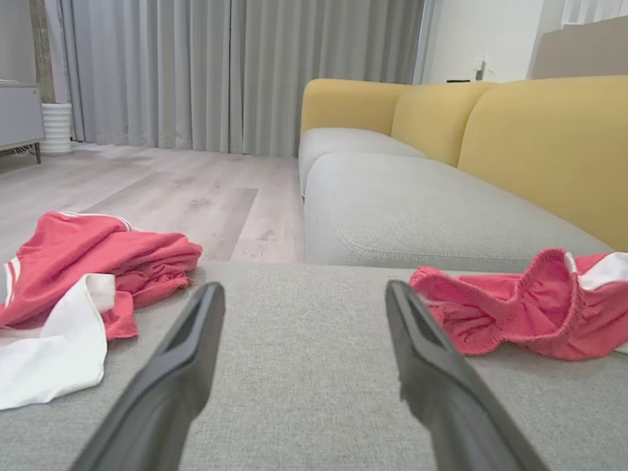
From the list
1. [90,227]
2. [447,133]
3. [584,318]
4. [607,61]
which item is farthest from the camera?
[447,133]

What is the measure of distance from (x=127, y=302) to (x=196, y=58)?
11.953 ft

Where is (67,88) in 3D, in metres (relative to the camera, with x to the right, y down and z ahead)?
(-2.114, -1.270, 3.520)

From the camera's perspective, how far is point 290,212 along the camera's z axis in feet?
6.731

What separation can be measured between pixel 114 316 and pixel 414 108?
2.355 metres

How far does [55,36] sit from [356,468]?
4.218 metres

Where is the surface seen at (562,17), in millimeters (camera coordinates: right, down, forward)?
(1027, -903, 1748)

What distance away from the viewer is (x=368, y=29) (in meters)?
3.550

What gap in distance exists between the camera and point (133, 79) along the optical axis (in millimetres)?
3532

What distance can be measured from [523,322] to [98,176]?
265.4cm

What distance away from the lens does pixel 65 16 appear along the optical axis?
3366 mm

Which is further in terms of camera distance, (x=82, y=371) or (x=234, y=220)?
(x=234, y=220)

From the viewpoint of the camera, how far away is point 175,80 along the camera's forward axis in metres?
3.558

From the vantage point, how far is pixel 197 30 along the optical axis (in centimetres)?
346.2

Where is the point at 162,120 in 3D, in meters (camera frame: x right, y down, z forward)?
(-1.333, -1.006, 3.643)

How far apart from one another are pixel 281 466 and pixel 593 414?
21.1 cm

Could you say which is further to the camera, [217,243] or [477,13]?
[477,13]

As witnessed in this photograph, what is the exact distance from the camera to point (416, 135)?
2.269 metres

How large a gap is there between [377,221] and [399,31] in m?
3.309

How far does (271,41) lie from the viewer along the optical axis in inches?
138.81

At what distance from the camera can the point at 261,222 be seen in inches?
74.05

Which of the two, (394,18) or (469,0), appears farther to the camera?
(394,18)

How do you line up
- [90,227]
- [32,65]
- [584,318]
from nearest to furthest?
[584,318]
[90,227]
[32,65]
